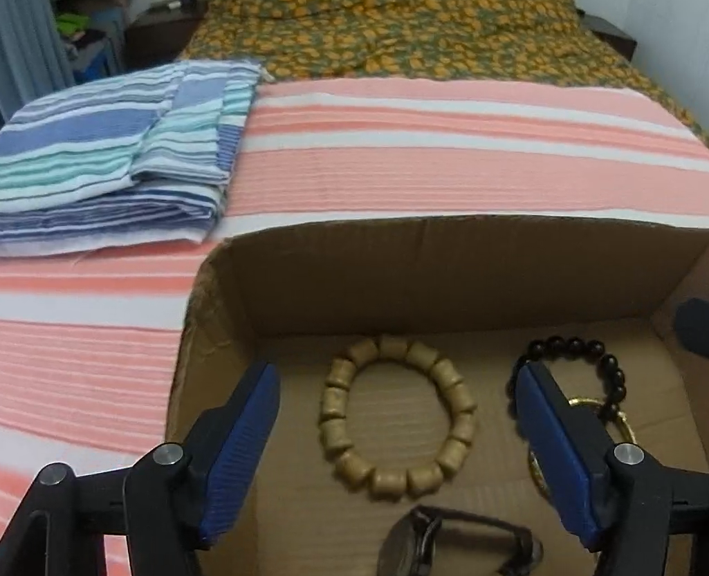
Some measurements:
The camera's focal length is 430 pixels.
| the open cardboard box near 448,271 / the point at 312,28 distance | 1534 mm. |
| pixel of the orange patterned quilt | 420,15 |
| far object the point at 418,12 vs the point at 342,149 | The point at 418,12. |
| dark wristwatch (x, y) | 448,558 |
